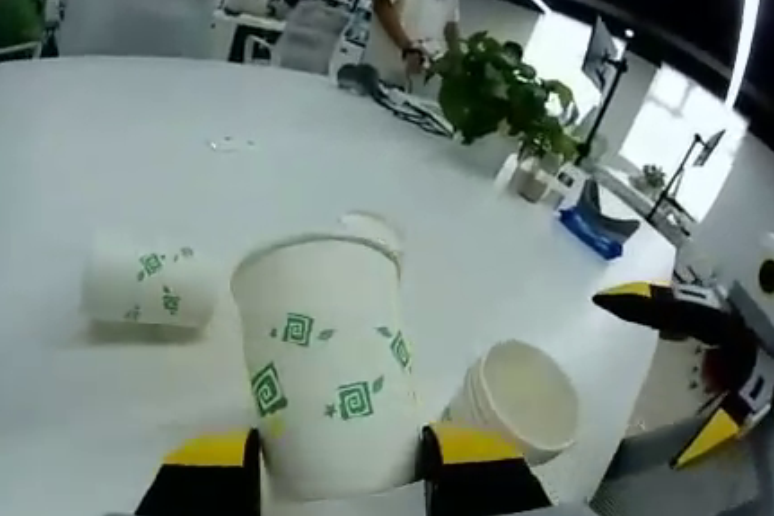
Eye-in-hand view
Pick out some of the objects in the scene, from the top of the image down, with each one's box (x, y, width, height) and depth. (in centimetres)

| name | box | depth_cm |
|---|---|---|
| gray office chair | [244, 0, 108, 76] | 221.6 |
| computer monitor | [582, 18, 36, 75] | 156.8 |
| green potted plant | [431, 32, 144, 139] | 71.2 |
| green potted plant | [630, 164, 36, 32] | 301.4 |
| blue plastic object | [559, 207, 64, 54] | 69.3 |

